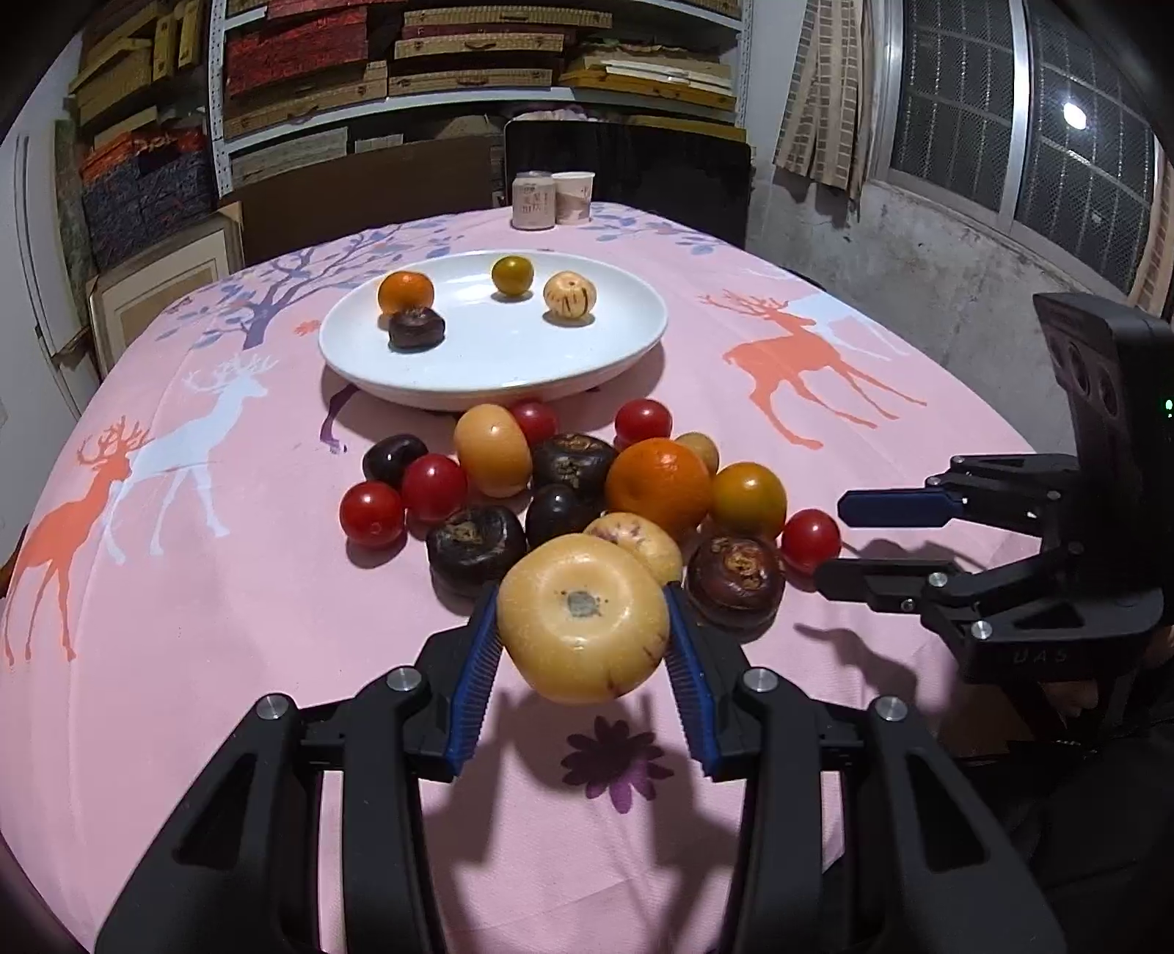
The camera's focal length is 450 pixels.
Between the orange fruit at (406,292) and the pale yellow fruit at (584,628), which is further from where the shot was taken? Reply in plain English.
In this photo, of the pale yellow fruit at (584,628) and the orange fruit at (406,292), the more distant one is the orange fruit.
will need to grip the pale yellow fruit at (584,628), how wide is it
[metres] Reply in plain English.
To fit around the pale yellow fruit at (584,628), the fingers should spread 0.041m.
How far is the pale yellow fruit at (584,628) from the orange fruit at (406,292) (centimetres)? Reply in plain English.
The pale yellow fruit at (584,628) and the orange fruit at (406,292) sit about 31.3cm from each other.
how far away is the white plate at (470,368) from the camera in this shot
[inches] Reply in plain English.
The depth of the white plate at (470,368) is 11.4in.
